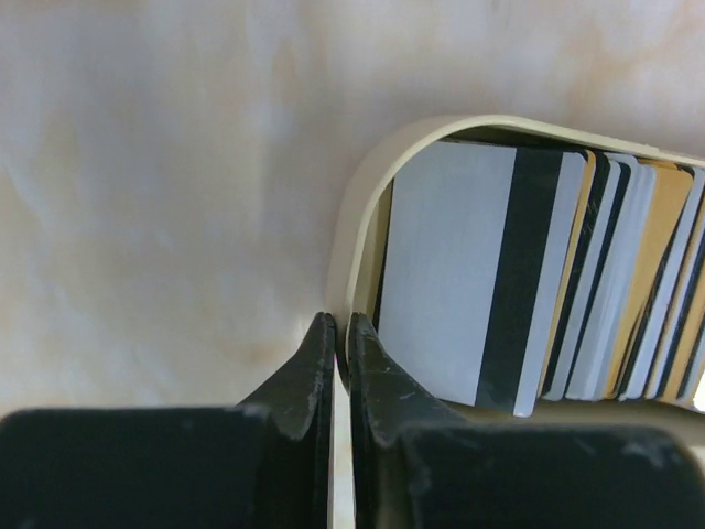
<question>Estimate depth: the surface at <221, 84>.
[A] 14.6 cm
[B] 45.7 cm
[C] 25.8 cm</question>
<answer>A</answer>
<question>Range to the surface at <452, 266>?
[A] 22.1 cm
[B] 15.6 cm</question>
<answer>B</answer>
<question>I need the actual distance from the surface at <185, 347> to the surface at <401, 197>, not the on-screen one.
[A] 20.4 cm
[B] 13.8 cm
[C] 30.2 cm
[D] 9.3 cm</question>
<answer>D</answer>
<question>What's the depth of the surface at <185, 347> in this frame?
[A] 37.1 cm
[B] 17.0 cm</question>
<answer>B</answer>
<question>In this image, which is closer: the surface at <595, 325> or the surface at <112, 49>?
[A] the surface at <595, 325>
[B] the surface at <112, 49></question>
<answer>B</answer>
